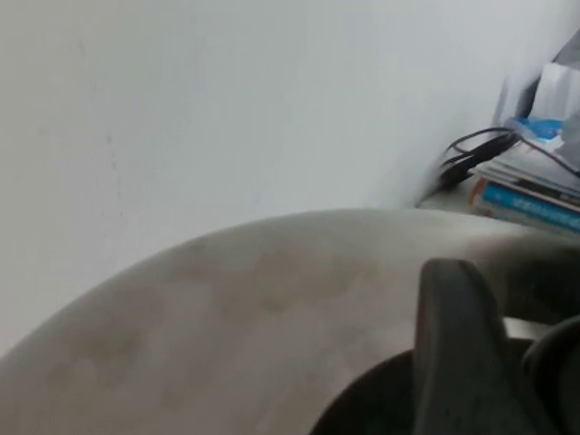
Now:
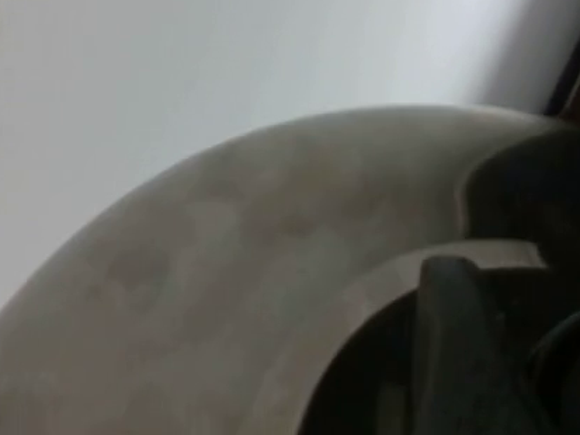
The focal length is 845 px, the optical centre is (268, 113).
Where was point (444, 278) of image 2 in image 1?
on the gripper
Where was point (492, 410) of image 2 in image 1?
on the gripper
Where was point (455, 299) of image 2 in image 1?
on the gripper
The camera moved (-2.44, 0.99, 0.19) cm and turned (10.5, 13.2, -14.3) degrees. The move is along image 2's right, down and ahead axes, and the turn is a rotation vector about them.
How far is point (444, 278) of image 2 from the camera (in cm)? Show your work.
In image 1: it moves with the camera, so can't triangulate
Depth ≈ 10.5 cm
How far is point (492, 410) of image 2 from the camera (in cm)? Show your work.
In image 1: it moves with the camera, so can't triangulate
Depth ≈ 7.6 cm
